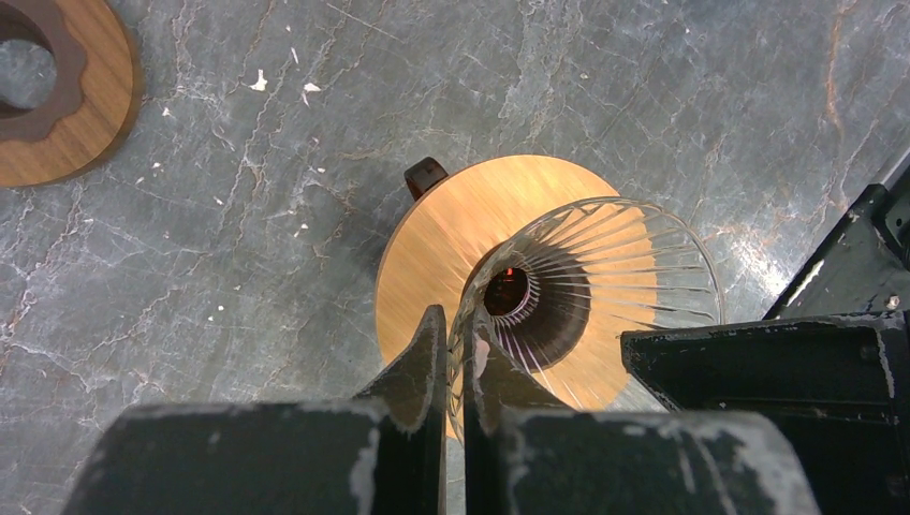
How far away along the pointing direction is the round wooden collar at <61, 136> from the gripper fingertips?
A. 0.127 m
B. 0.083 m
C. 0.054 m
B
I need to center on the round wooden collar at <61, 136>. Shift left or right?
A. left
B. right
A
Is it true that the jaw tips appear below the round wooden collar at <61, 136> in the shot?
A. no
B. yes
B
